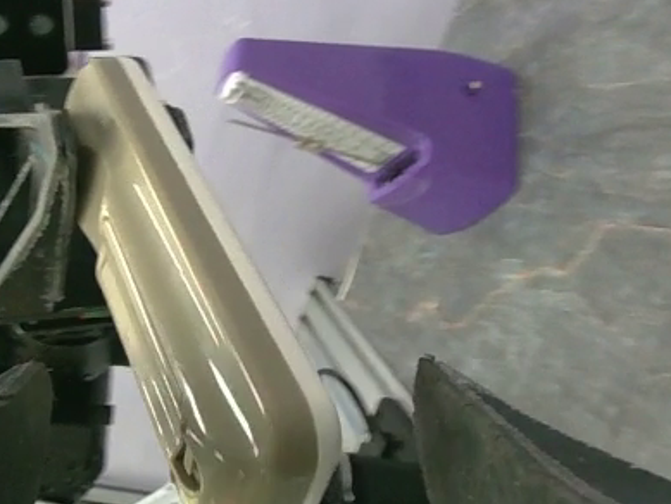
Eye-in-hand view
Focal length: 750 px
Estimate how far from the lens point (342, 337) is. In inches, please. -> 26.8 in
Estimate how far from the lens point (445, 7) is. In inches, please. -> 26.3 in
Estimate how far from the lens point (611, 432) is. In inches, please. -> 15.6 in
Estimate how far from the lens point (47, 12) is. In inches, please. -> 11.5 in
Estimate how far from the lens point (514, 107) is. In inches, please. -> 21.2 in
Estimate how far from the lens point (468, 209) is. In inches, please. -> 21.1 in
